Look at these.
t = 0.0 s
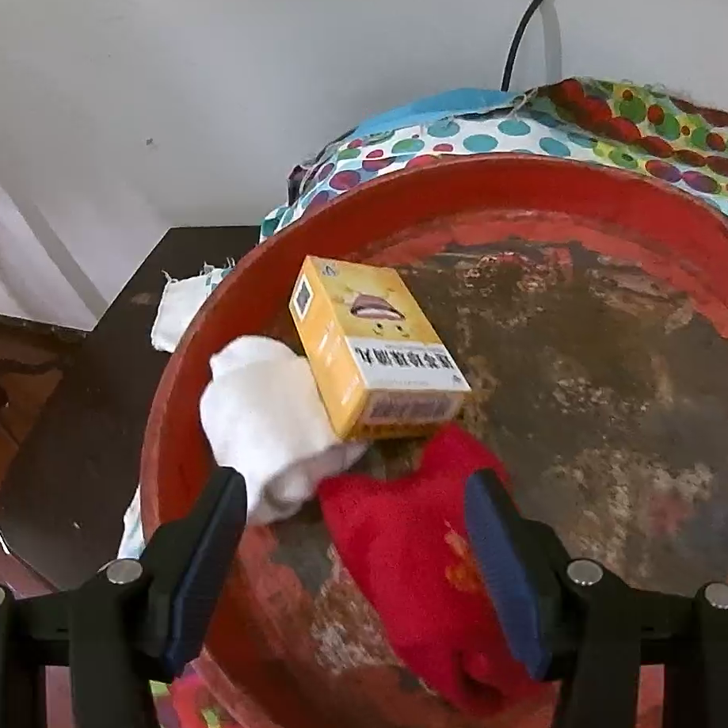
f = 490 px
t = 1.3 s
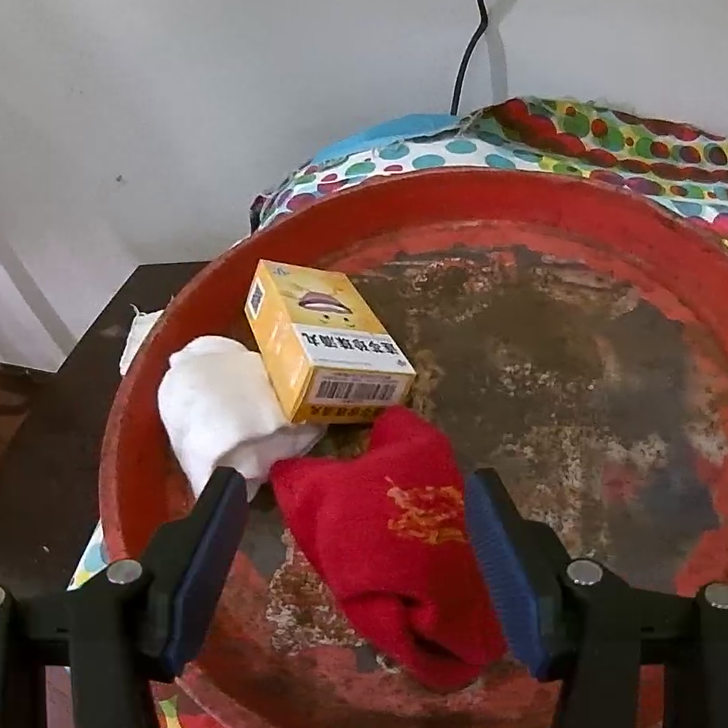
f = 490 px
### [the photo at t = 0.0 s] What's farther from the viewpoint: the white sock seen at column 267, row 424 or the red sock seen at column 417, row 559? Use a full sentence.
Of the pair the white sock seen at column 267, row 424 and the red sock seen at column 417, row 559, the one farther out is the white sock.

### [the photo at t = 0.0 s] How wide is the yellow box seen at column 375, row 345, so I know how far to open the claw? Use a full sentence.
A gripper closing on the yellow box seen at column 375, row 345 needs an opening of about 57 millimetres.

